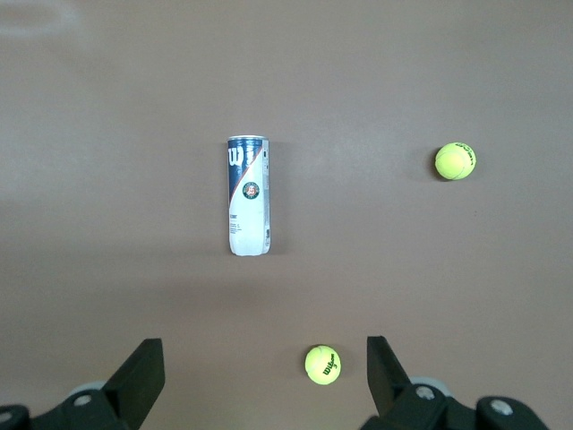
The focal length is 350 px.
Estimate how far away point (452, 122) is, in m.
0.647
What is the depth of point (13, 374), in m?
0.710
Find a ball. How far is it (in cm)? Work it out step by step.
Location: (323, 365)
Edge pixels: (323, 345), (323, 384)
Apparent span = 384 - 345 = 39 px
Physical span ~ 6.9 cm
Depth = focal length * physical span / apparent span = 350 * 6.9 / 39 = 61.9 cm
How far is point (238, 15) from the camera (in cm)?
64.1
